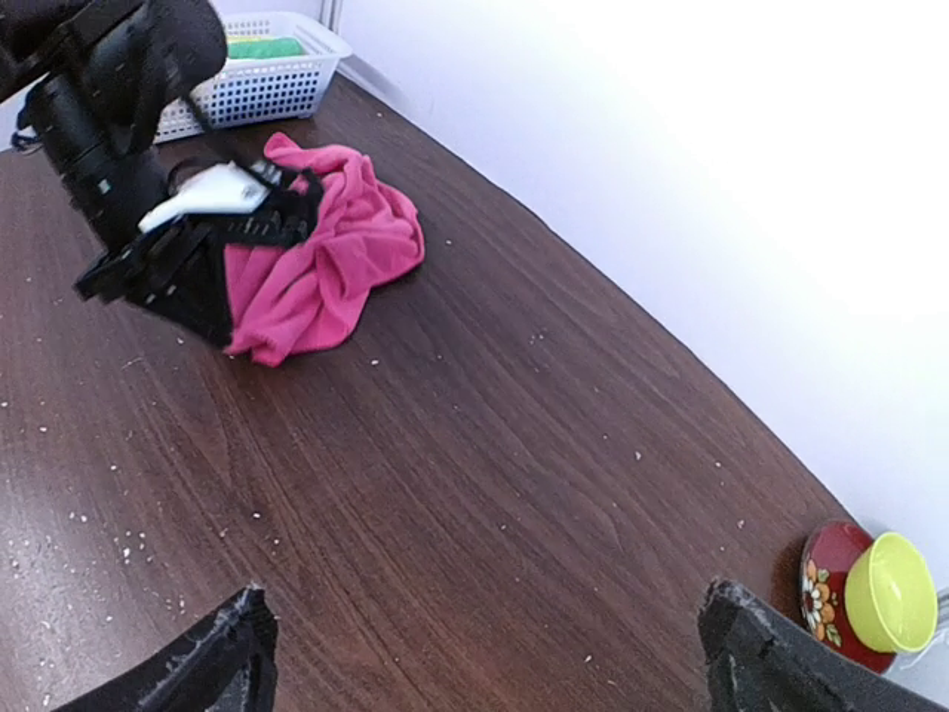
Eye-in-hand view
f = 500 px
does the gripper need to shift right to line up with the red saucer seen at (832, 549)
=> Yes.
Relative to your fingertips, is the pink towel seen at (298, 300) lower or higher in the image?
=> In the image, the pink towel seen at (298, 300) appears higher than the fingertips.
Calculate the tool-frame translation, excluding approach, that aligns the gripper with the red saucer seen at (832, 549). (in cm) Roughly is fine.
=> You'd move 32 cm to the right and 22 cm down.
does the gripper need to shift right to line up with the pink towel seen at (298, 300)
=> No.
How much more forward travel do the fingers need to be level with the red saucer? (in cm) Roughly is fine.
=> Still 19 cm.
